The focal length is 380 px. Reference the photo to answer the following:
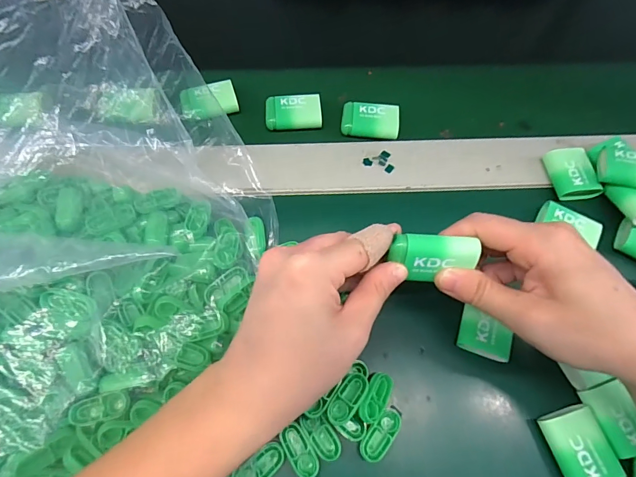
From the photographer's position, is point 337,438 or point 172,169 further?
point 172,169

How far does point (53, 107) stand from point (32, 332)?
0.145 m

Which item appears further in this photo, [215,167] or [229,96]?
[229,96]

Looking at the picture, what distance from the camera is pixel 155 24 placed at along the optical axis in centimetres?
26.3

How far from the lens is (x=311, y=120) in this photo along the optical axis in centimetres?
34.3

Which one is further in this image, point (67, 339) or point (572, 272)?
point (67, 339)

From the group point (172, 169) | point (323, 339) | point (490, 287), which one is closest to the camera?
point (323, 339)

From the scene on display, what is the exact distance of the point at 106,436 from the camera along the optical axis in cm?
22.3

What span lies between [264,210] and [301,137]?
8.9 cm

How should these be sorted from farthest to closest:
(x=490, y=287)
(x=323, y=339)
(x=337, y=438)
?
(x=337, y=438)
(x=490, y=287)
(x=323, y=339)

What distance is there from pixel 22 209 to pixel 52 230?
0.102 feet

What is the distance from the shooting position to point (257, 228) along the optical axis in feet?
0.966

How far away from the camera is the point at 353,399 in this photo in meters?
0.240

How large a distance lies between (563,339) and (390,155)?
0.198 m

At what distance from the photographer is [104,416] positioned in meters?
0.228

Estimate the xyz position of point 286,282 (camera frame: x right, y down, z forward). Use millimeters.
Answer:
(-15, 21, 182)

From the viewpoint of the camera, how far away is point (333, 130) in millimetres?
348

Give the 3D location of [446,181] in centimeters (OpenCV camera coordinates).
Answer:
(11.0, -4.9, 33.0)

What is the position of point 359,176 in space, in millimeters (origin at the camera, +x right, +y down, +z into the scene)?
(35, -53, 327)

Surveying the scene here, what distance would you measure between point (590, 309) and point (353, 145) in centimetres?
21.7

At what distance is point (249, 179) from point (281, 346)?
0.158 meters

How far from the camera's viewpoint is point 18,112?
9.46 inches

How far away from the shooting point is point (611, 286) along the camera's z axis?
0.191m
